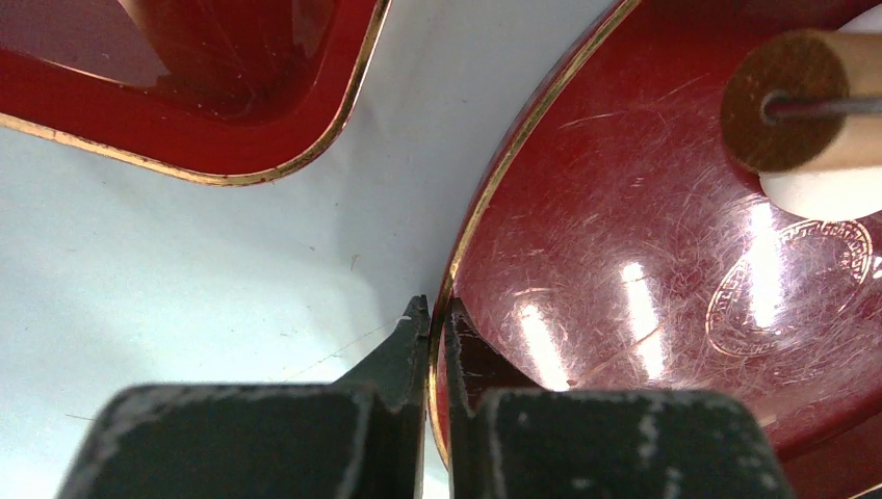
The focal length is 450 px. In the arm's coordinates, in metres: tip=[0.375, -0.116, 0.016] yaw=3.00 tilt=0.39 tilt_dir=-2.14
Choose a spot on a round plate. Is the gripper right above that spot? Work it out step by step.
Round plate: pixel (624, 207)
Spot straight below the gripper: (437, 300)
Offset right in the picture: about 0.063 m
Offset up in the picture: about 0.029 m
Picture right, in the arm's axes = (cos(yaw), sin(yaw)) = (cos(3.00), sin(3.00)) = (-0.990, 0.141)
Picture up, in the arm's axes = (-sin(yaw), cos(yaw)) = (-0.141, -0.990)
Move = offset right * picture right + offset up * picture up = 0.063 * (-0.990, 0.141) + 0.029 * (-0.141, -0.990) = (-0.066, -0.020) m
Target = tip + move = (0.375, -0.116) + (-0.066, -0.020) = (0.309, -0.136) m
Distance to move = sqrt((-0.066)^2 + (-0.020)^2) = 0.069 m
Lined up (within 0.02 m)? 0.069 >= 0.02, so no
